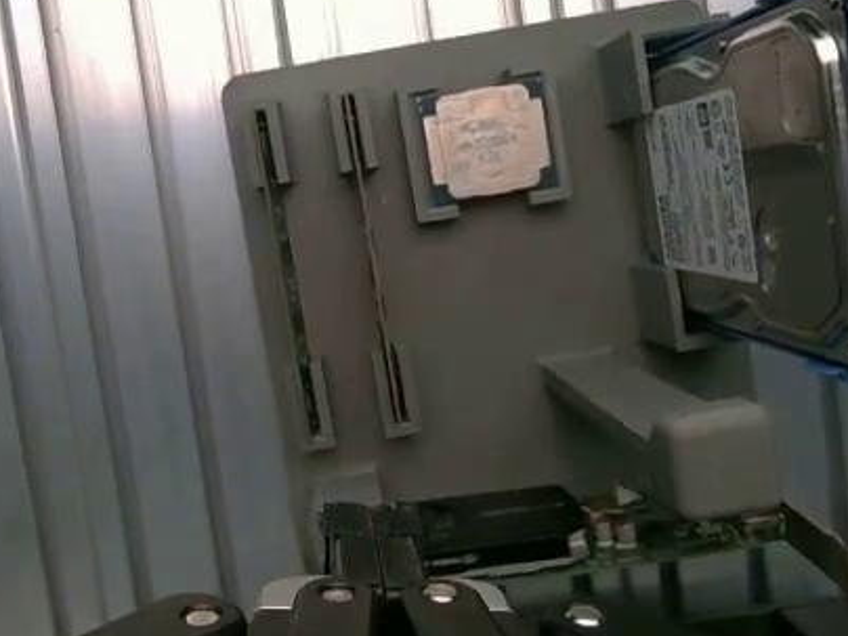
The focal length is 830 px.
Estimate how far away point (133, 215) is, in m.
0.364
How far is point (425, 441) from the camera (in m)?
0.359
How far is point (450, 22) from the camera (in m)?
0.357
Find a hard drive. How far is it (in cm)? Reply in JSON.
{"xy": [794, 223], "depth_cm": 23.3}
